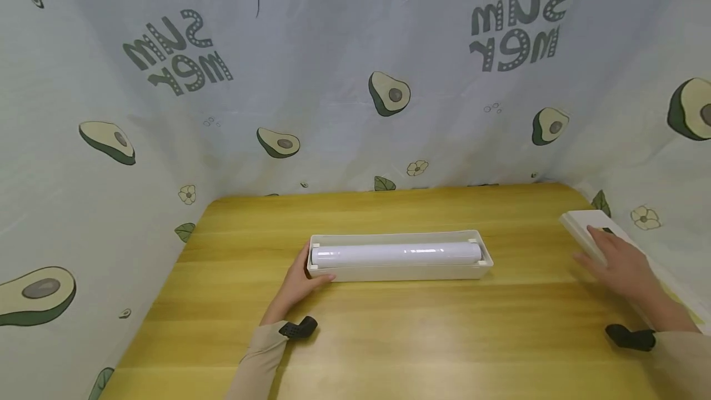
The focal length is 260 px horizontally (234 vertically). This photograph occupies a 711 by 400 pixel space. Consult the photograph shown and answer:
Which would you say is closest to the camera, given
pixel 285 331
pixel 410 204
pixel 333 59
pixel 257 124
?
pixel 285 331

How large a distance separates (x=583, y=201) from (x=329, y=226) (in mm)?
627

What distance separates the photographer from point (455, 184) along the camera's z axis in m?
0.70

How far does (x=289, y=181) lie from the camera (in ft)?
2.30

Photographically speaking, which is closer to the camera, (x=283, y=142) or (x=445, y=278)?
(x=445, y=278)

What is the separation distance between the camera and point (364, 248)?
20.00 inches

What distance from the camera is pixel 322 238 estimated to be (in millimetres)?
534

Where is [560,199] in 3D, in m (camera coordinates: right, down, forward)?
(0.538, -0.002, 0.647)

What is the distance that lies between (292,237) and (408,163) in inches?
13.80

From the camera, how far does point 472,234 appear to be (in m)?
0.52

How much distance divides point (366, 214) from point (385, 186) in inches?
5.04

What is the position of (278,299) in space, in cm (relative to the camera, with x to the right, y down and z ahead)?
(-11.5, 19.2, 44.9)

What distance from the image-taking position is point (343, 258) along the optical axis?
1.658 feet

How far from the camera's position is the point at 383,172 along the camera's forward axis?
0.68m

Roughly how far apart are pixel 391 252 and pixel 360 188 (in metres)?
0.27

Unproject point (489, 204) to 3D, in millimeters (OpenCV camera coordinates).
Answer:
(355, 14, 636)

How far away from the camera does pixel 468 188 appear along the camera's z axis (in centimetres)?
69.5

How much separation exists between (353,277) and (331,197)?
0.886 ft

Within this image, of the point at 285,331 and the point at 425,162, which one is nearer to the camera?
the point at 285,331

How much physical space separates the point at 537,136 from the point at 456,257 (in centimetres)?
36.4

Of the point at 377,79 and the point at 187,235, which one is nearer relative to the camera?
the point at 377,79

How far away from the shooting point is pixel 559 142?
59.8 centimetres

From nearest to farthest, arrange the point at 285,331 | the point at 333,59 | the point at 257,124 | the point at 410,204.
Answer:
1. the point at 285,331
2. the point at 333,59
3. the point at 257,124
4. the point at 410,204
